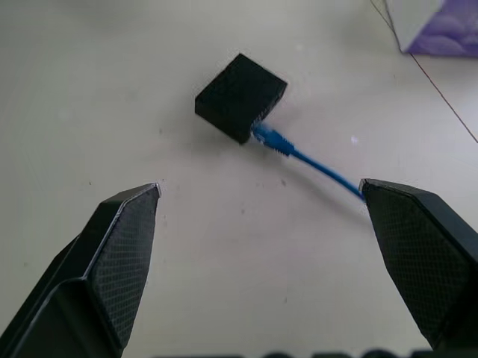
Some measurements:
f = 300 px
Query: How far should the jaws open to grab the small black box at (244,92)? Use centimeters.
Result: Around 4.3cm.
